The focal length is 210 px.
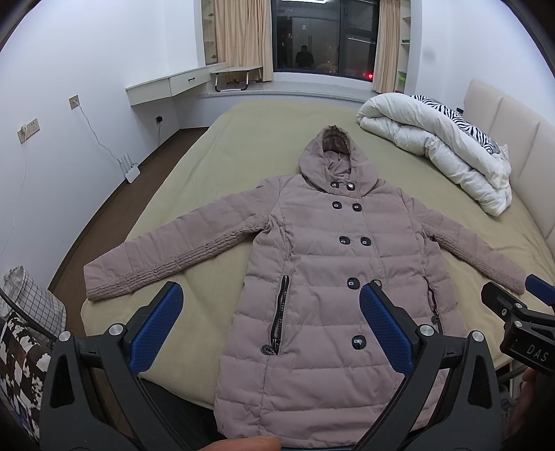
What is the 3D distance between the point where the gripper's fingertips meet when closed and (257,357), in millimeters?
207

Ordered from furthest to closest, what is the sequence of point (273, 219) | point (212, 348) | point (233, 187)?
1. point (233, 187)
2. point (273, 219)
3. point (212, 348)

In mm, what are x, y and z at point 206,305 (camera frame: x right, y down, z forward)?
(-112, 141, 339)

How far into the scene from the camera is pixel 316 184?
539 millimetres

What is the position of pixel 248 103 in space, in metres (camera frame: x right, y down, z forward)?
(-0.154, -0.782, 1.246)

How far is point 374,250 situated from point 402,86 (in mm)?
2812

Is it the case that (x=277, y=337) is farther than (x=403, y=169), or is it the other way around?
(x=403, y=169)

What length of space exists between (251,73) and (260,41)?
18.10 inches

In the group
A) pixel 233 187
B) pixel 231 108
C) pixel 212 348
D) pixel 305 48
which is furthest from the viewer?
pixel 305 48

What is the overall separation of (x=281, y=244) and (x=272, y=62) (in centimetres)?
271.1

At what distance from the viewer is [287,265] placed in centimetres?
37.7

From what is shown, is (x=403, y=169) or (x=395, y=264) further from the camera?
(x=403, y=169)

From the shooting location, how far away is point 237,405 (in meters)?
0.213

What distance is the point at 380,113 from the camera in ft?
2.882

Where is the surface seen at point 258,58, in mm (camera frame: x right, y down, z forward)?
(-164, -2061, 2100)

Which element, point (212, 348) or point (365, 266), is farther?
point (365, 266)

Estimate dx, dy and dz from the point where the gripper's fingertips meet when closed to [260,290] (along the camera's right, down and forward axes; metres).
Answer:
(-0.019, 0.075, 0.214)

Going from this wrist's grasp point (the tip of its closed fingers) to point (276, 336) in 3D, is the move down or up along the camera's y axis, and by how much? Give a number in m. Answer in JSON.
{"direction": "down", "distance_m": 0.133}

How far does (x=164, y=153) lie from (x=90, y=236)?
106.1cm

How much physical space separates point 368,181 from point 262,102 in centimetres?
106.2

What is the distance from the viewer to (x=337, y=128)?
0.654m

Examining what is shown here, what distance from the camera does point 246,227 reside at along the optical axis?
0.425 m

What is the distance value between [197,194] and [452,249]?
67.8 centimetres

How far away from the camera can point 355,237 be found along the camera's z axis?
0.425 m

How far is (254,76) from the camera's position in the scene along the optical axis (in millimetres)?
2270

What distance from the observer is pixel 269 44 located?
1975 mm

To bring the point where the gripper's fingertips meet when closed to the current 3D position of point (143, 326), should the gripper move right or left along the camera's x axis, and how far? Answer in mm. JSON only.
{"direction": "left", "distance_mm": 55}
